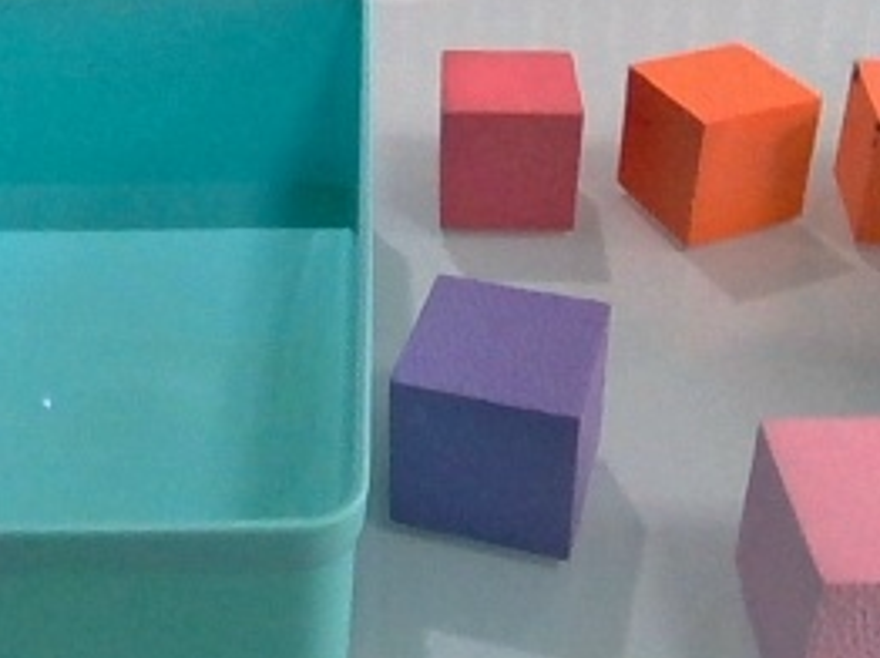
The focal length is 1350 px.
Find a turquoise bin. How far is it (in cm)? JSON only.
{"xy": [35, 226], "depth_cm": 58.5}
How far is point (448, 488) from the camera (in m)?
0.416
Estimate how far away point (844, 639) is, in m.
0.344
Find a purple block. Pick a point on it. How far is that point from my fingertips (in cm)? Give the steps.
Where the fingertips would meet: at (483, 446), depth: about 10.2 cm
Purple block: at (495, 387), depth: about 39.8 cm
Forward = object depth - fingertip depth = 39.8 - 10.2 = 29.6 cm
Right of the fingertips: about 2.9 cm
Down from the fingertips: about 4.5 cm
Total distance = sqrt(forward^2 + right^2 + down^2) = sqrt(29.6^2 + 2.9^2 + 4.5^2) = 30.1 cm
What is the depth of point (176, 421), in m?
0.478
